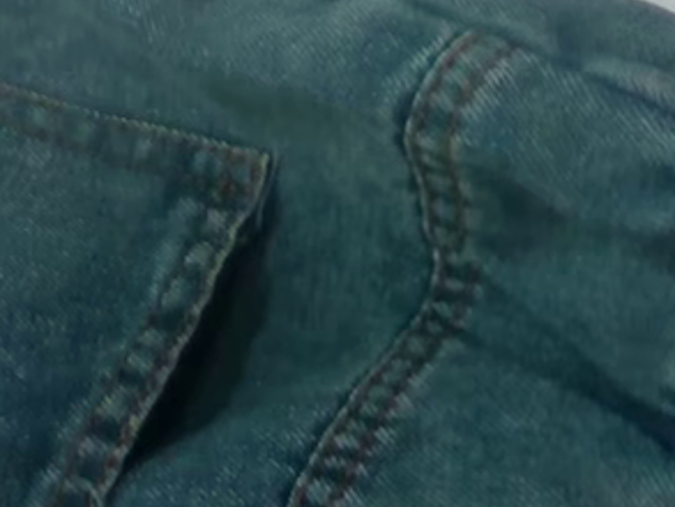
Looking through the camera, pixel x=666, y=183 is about 8.2 in away.
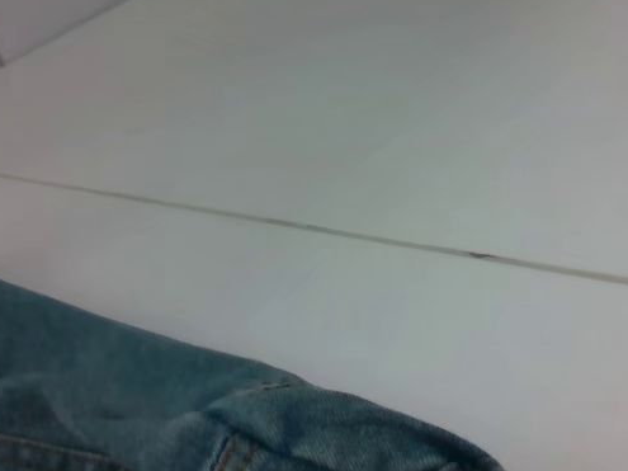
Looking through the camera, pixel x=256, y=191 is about 21.1 in away.
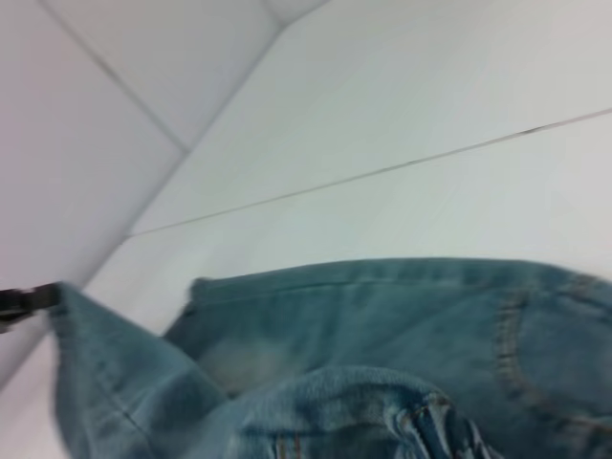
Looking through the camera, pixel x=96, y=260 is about 36.9 in away.
